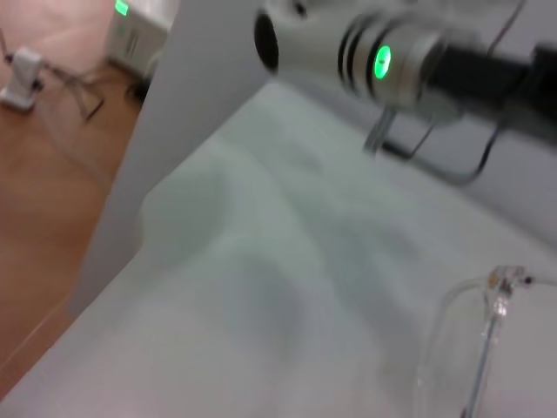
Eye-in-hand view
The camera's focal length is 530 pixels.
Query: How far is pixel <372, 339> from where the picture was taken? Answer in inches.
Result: 15.9 inches
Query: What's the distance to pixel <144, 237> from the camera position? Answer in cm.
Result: 35.9 centimeters
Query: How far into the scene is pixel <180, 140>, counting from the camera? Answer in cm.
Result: 85.7 centimeters
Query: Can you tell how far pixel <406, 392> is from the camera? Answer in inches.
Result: 14.8 inches
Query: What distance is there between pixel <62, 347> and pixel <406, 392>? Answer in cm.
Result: 23.4 centimeters
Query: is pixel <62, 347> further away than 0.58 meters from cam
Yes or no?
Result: no
